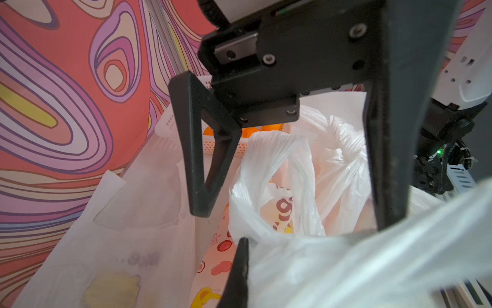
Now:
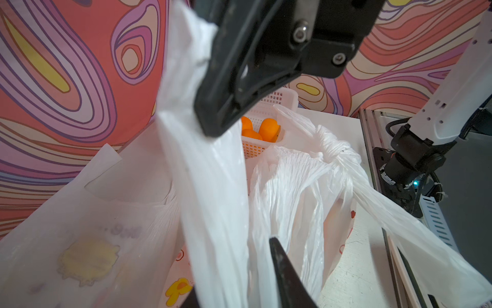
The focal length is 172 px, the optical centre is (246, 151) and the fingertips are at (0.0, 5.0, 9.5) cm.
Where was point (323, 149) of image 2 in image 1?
[341, 144]
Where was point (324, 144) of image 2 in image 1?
[341, 138]
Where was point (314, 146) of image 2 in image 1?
[330, 142]
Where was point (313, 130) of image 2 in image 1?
[324, 122]
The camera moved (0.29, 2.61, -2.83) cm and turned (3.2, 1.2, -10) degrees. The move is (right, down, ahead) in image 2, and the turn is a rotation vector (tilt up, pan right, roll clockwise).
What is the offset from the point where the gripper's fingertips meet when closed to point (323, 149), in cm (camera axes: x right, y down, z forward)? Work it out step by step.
In image 1: (341, 144)
Lens distortion: small
Corrected for the turn = (341, 144) rotated by (-3.2, -1.2, 10) degrees = (335, 170)
Disparity in y = 170 − 149 = 21 px
Pixels from centre = 170 − 151 = 19 px
Depth = (focal length × move down − pixels from centre × move ahead) / disparity = (172 × 2.61 − 19 × (-2.83)) / 21 = (448.92 − (-53.77)) / 21 = 502.69 / 21 = 23.9 cm
Right of the camera = (x − centre x) × depth / focal length = (323 − 246) × 23.9 / 172 = 10.7 cm
Down from the camera = (y − centre y) × depth / focal length = (149 − 151) × 23.9 / 172 = -0.3 cm
From the fingertips = (right, down, depth) − fingertips = (10.7, -0.3, 23.9) − (0.0, 5.0, 9.5) = (10.7, -5.3, 14.4) cm
Between the fingers? no
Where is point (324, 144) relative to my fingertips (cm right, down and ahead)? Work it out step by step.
In image 1: (341, 138)
Lens distortion: small
Corrected for the turn = (341, 138) rotated by (-3.2, -1.2, 10) degrees = (336, 164)
Disparity in y = 164 − 144 = 20 px
Pixels from centre = 164 − 151 = 13 px
Depth = (focal length × move down − pixels from centre × move ahead) / disparity = (172 × 2.61 − 13 × (-2.83)) / 20 = (448.92 − (-36.79)) / 20 = 485.71 / 20 = 24.3 cm
Right of the camera = (x − centre x) × depth / focal length = (324 − 246) × 24.3 / 172 = 11.0 cm
Down from the camera = (y − centre y) × depth / focal length = (144 − 151) × 24.3 / 172 = -1.0 cm
From the fingertips = (right, down, depth) − fingertips = (11.0, -1.0, 24.3) − (0.0, 5.0, 9.5) = (11.0, -6.0, 14.8) cm
Between the fingers? no
